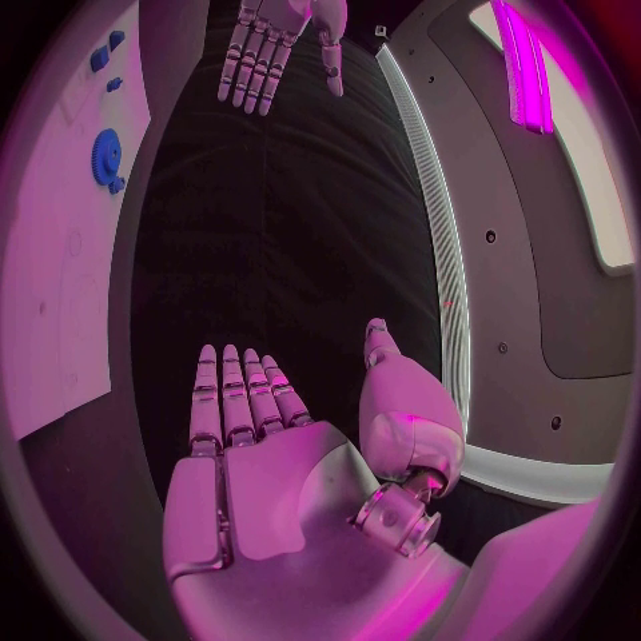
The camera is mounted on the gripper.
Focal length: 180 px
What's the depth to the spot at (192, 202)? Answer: 49.2cm, roughly.
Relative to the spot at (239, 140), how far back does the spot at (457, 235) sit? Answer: My estimate is 65.5cm.
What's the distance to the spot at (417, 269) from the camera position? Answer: Estimated at 111.6cm.
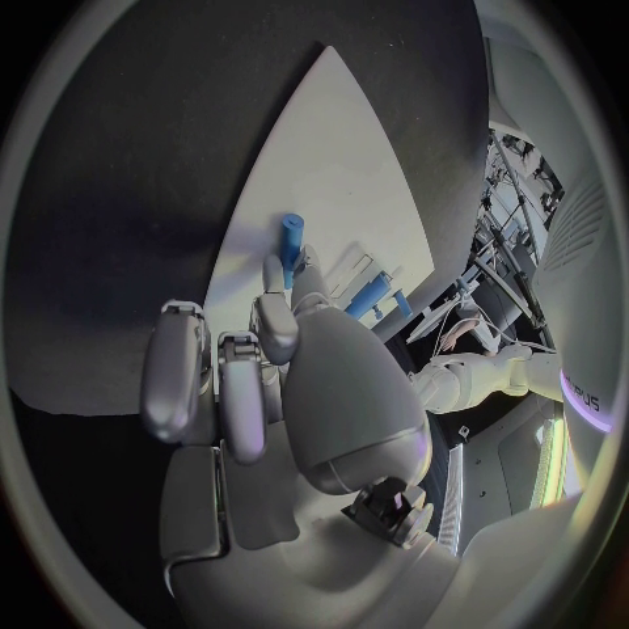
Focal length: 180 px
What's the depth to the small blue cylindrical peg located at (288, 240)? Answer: 10.7cm, roughly.
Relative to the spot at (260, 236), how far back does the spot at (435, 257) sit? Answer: My estimate is 18.2cm.
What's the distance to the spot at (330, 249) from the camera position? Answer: Estimated at 15.2cm.
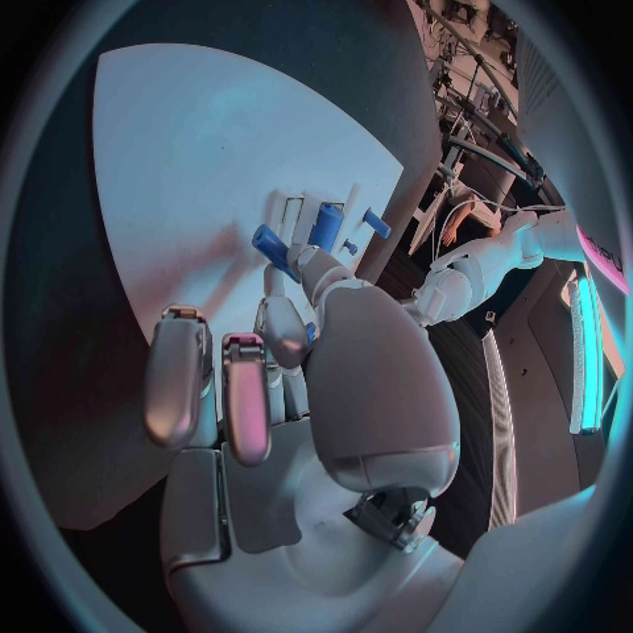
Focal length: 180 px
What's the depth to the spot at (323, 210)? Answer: 14.4cm, roughly.
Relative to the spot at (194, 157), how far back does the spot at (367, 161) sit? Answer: My estimate is 11.3cm.
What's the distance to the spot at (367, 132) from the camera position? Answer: Estimated at 14.8cm.
